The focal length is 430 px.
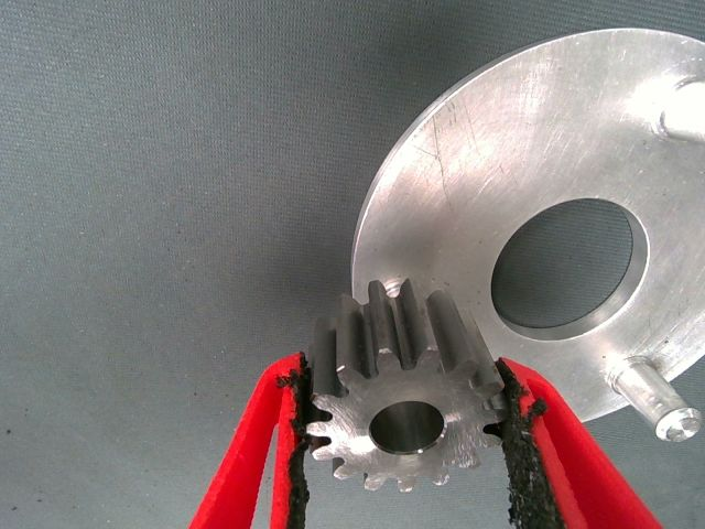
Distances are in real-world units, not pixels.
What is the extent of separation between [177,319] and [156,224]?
3.3 centimetres

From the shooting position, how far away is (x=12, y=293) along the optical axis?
13.2 cm

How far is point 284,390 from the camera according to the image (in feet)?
0.273

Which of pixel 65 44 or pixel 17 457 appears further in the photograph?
pixel 17 457

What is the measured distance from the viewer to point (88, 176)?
0.118 metres

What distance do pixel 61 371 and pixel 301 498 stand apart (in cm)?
11.8

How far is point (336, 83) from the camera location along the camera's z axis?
112 mm

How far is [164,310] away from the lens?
13.8 centimetres

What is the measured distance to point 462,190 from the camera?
12.3 centimetres

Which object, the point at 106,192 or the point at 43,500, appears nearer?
the point at 106,192

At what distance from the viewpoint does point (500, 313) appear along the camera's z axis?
148mm

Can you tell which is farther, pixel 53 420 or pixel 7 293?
pixel 53 420

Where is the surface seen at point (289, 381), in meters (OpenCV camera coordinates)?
(-0.014, 0.022, 0.084)

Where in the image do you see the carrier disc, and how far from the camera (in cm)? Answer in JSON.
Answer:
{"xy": [462, 143], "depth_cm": 11.7}

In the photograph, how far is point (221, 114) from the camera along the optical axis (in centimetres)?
11.3

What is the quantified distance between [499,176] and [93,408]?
0.524 ft

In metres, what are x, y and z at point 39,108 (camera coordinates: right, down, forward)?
(-0.083, -0.041, 0.109)

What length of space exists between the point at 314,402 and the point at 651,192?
117 mm
